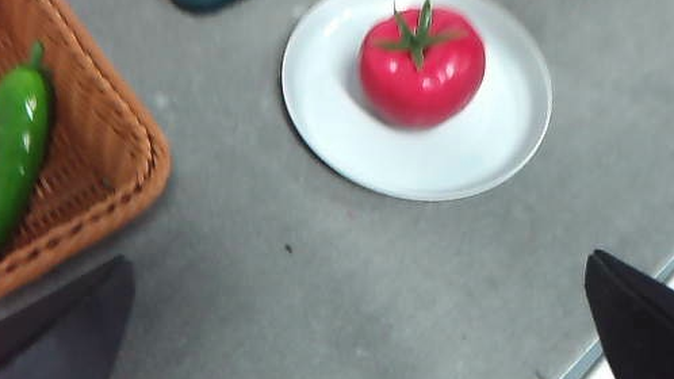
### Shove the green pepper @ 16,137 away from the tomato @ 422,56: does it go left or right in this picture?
Left.

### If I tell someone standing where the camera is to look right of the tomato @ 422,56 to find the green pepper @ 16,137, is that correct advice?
No.

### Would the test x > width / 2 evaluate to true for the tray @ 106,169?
No.

